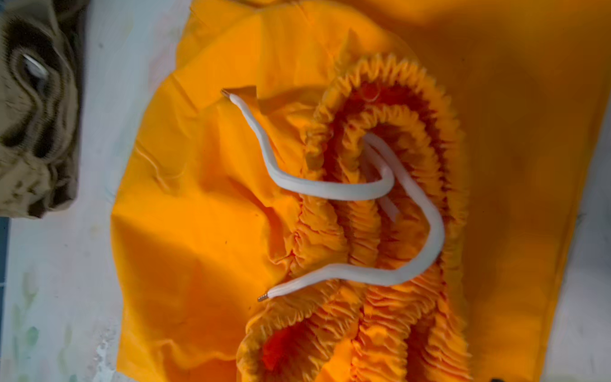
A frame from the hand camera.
| point (58, 142) depth estimate (cm) | 40.4 |
| point (188, 311) observed depth (cm) | 19.9 |
| measured depth of point (189, 92) (cm) | 22.5 |
| point (432, 147) ↔ point (543, 106) distance (cm) | 7.2 |
| Euclidean distance point (188, 311) to point (267, 259) (cm) | 6.4 |
| which nearer point (243, 97) vs point (432, 147) | point (432, 147) |
| farther target (point (543, 106), point (267, 259)) | point (267, 259) |
